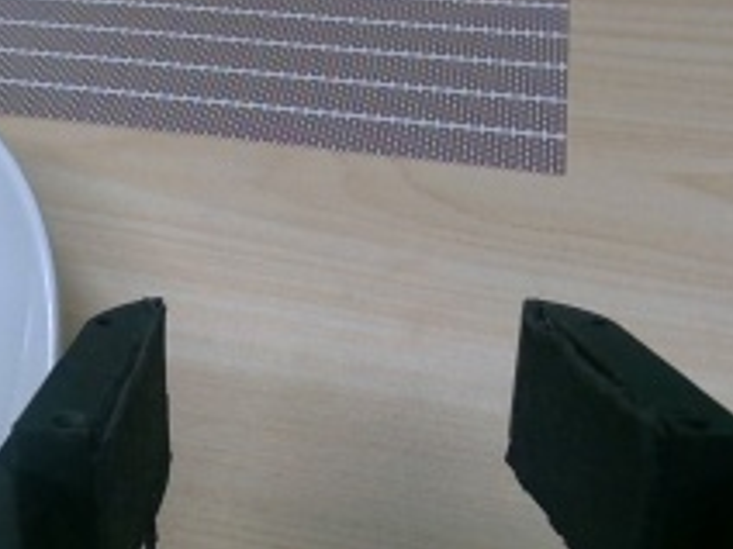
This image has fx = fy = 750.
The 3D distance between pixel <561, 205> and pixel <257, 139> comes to 8 centimeters.
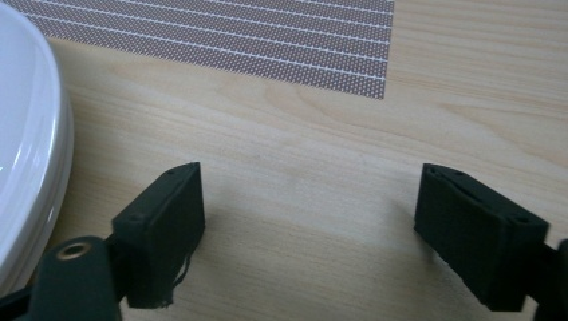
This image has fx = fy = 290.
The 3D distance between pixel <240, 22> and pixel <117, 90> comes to 7 centimeters.
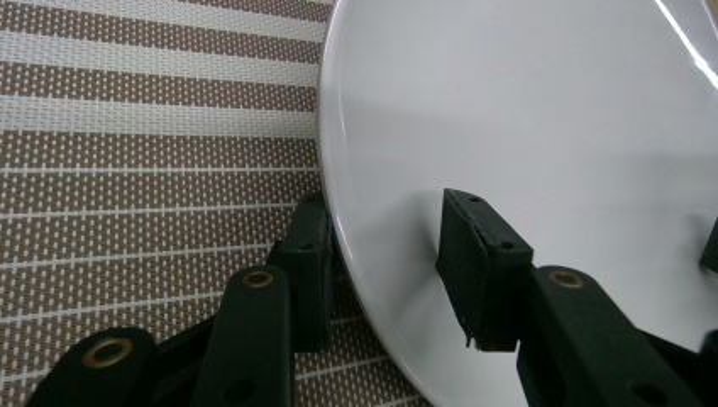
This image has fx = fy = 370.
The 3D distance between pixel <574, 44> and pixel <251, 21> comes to 14 centimeters.
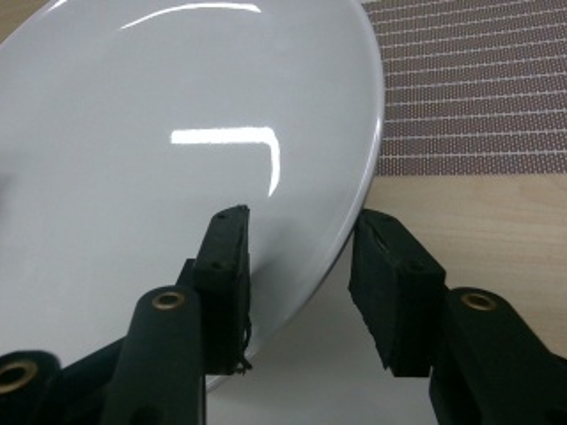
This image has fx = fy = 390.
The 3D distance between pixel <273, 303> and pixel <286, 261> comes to 1 centimeter.
